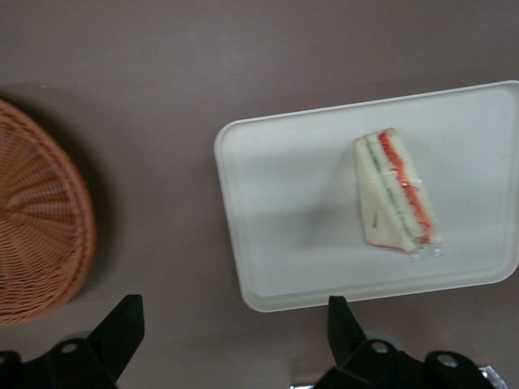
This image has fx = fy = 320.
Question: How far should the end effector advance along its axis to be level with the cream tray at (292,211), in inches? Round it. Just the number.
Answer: 10

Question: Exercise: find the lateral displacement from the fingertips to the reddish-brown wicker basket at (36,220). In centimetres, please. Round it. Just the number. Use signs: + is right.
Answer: -27

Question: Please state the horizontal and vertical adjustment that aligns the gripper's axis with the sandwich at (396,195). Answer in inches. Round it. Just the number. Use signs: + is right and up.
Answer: (6, 1)

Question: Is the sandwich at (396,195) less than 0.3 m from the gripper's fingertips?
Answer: Yep.

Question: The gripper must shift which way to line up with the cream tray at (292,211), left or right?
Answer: right

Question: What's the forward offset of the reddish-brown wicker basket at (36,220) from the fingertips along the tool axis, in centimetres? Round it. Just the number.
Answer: 24

